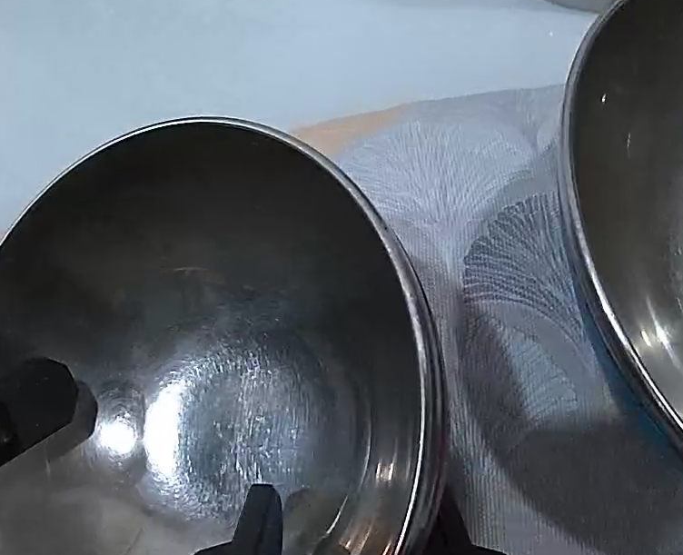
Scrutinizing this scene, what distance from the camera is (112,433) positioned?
5.47 inches

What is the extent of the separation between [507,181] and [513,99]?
3.3 cm

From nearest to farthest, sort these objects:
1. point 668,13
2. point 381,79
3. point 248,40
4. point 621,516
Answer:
point 668,13
point 621,516
point 381,79
point 248,40

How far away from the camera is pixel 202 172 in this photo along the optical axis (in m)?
0.119

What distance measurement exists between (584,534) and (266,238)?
100 mm

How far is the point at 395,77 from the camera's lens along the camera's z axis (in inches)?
7.84

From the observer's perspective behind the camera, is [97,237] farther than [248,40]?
No

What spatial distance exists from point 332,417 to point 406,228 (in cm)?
5.9

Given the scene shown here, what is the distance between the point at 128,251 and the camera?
13.1 cm

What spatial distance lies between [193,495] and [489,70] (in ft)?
0.554

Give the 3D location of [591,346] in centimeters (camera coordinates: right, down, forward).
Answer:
(6.2, 1.6, 12.9)

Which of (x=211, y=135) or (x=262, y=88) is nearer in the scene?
(x=211, y=135)

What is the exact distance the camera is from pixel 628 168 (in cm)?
9.3

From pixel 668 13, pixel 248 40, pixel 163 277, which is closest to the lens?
pixel 668 13

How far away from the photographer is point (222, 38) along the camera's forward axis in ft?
0.797

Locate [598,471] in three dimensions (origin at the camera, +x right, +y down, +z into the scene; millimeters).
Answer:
(61, 44, 116)

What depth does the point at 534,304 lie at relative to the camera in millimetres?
138

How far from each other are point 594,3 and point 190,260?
178 mm

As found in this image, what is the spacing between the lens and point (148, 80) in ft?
0.811

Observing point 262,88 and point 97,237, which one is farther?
point 262,88

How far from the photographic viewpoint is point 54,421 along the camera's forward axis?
0.400 feet

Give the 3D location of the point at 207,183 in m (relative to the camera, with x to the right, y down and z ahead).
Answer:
(-0.029, -0.021, 0.121)
